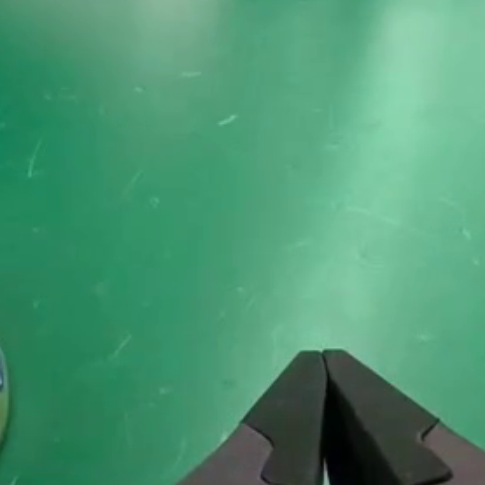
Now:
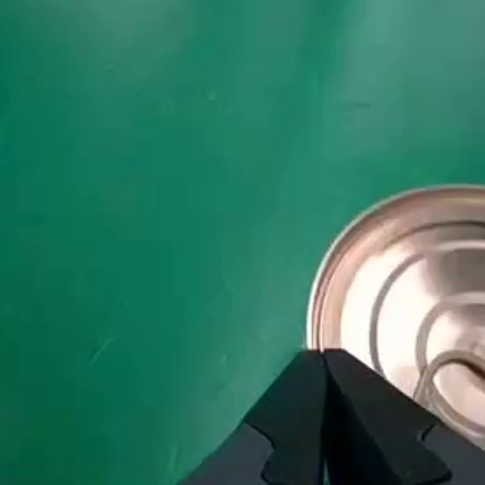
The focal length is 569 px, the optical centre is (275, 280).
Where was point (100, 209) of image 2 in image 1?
[125, 217]
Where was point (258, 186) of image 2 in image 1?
[274, 198]
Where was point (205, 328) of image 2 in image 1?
[221, 328]
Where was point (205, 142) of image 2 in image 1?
[225, 157]
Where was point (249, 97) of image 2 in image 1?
[267, 116]
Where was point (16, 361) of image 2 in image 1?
[42, 355]
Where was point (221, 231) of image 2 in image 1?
[238, 239]
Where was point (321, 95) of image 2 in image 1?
[336, 115]
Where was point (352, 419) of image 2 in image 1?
on the gripper
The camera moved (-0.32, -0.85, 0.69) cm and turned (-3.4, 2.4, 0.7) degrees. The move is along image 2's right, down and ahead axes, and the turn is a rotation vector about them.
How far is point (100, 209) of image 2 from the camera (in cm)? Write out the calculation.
Same point in image 1: (125, 217)
Lens distortion: small
Without the rotation = (125, 217) rotated by (3.4, -2.4, -0.7) degrees = (97, 184)
Parallax in y = 184 - 209 = -25 px
Pixels from centre = 184 - 280 = -96 px
Depth = (focal length × move down - pixels from centre × move ahead) / parallax = (569 × (-0.85) - (-96) × 0.69) / (-25) = (-483.65 - (-66.24)) / (-25) = -417.41 / (-25) = 16.7 cm
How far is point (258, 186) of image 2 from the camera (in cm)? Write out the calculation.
Same point in image 1: (274, 198)
Lens distortion: small
Without the rotation = (274, 198) rotated by (3.4, -2.4, -0.7) degrees = (249, 163)
Parallax in y = 163 - 186 = -23 px
Pixels from centre = 163 - 280 = -117 px
Depth = (focal length × move down - pixels from centre × move ahead) / parallax = (569 × (-0.85) - (-117) × 0.69) / (-23) = (-483.65 - (-80.73)) / (-23) = -402.92 / (-23) = 17.5 cm
